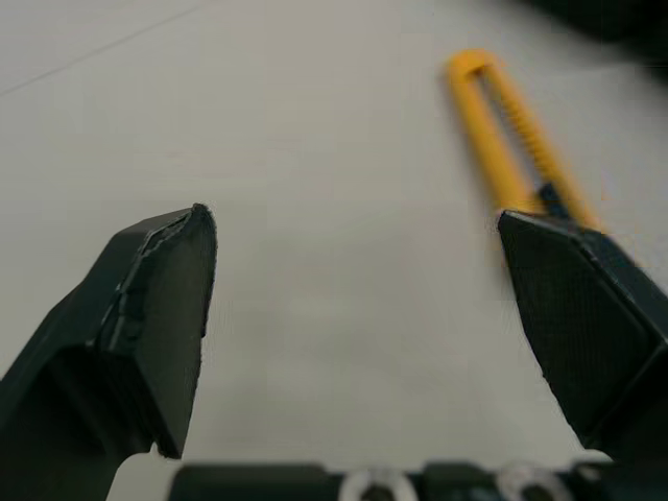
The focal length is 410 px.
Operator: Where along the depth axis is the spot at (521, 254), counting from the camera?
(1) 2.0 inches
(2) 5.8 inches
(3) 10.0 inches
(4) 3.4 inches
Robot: 4
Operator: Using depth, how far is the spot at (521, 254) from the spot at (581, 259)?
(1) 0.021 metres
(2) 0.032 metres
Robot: 1
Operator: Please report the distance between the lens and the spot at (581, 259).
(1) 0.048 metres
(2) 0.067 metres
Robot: 2
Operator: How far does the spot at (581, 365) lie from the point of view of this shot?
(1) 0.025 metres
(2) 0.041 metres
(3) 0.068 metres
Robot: 3
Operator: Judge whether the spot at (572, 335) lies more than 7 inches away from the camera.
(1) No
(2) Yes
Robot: 1
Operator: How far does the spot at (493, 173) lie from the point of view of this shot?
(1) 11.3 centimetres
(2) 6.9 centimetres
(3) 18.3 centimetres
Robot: 3
